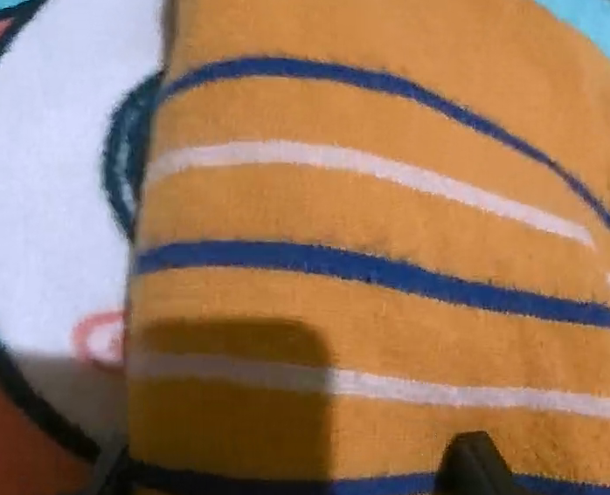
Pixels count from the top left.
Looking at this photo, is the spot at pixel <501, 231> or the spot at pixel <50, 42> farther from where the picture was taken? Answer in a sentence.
The farther one is the spot at pixel <50, 42>.
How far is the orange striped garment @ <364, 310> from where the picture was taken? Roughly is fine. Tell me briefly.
10 centimeters from the camera.
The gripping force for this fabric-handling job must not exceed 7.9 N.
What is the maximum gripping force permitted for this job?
The maximum permitted gripping force is 7.9 N.
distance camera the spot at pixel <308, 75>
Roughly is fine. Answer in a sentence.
The spot at pixel <308, 75> sits about 11 centimeters away.
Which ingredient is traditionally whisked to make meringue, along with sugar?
Egg whites.
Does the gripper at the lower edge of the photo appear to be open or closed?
The gripper appears to be open, with its two dark tips set well apart.
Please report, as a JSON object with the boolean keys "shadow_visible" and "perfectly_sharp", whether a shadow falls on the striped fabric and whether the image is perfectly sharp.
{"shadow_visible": true, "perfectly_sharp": false}
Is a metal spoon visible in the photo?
No, there is none.
